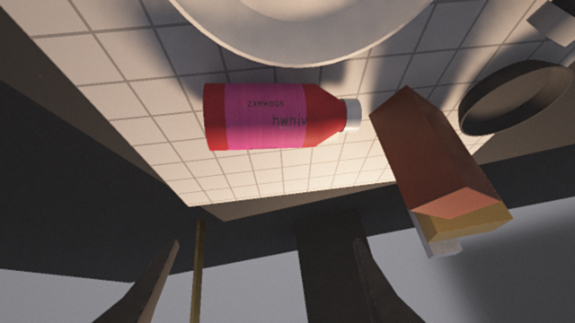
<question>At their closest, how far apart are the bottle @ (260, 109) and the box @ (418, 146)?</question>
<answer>4 cm</answer>
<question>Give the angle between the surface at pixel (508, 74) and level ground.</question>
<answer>70 deg</answer>
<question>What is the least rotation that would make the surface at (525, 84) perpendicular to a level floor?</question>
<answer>90 deg</answer>
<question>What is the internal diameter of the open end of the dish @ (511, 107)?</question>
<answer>9 cm</answer>
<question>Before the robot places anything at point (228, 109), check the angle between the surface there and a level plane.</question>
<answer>59 deg</answer>
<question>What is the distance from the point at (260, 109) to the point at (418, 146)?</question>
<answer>14 cm</answer>
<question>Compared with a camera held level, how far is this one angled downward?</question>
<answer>33 deg</answer>
